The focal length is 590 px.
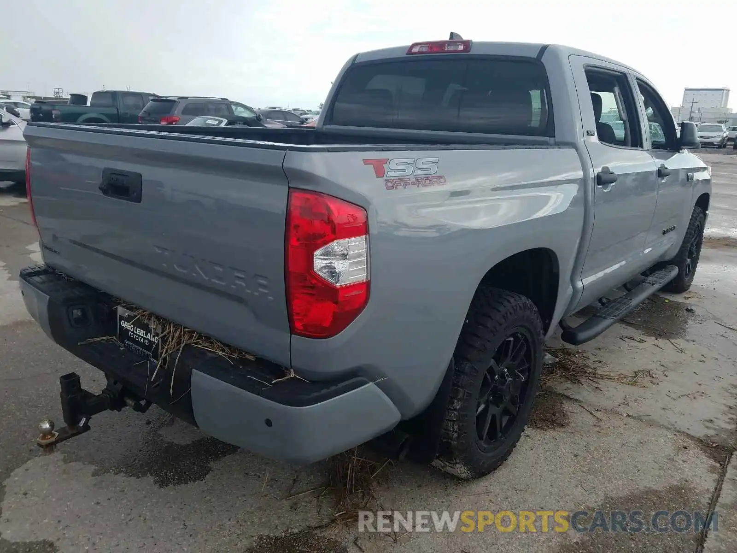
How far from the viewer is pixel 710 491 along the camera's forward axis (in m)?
2.81

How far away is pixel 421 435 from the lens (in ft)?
8.09

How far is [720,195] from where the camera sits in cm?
1438

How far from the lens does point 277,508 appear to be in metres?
2.56

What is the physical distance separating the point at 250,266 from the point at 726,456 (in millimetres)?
2741

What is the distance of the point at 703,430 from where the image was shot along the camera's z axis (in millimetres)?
3357

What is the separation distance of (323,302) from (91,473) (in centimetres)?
169

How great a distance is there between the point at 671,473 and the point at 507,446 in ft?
2.79

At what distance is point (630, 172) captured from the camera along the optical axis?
3.61 metres

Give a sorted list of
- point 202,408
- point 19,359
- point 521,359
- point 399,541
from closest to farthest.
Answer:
point 202,408, point 399,541, point 521,359, point 19,359

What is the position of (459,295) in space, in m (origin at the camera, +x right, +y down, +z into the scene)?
(0.34, 0.07, 2.21)

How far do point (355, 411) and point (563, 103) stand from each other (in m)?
2.13

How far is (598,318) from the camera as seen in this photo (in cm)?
373

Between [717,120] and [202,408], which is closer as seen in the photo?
[202,408]

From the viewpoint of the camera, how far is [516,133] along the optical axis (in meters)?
3.30

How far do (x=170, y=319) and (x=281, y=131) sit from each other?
6.67 feet

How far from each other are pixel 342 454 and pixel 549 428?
50.0 inches

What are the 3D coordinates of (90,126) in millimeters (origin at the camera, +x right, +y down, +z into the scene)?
(-1202, -646, 2555)

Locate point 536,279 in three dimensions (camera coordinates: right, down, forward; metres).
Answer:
(0.86, 0.02, 3.02)

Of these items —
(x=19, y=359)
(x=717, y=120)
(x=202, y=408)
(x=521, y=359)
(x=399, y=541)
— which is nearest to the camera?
(x=202, y=408)

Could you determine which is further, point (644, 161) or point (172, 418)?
point (644, 161)

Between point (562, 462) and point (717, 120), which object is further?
point (717, 120)

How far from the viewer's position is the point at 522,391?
2.97 meters
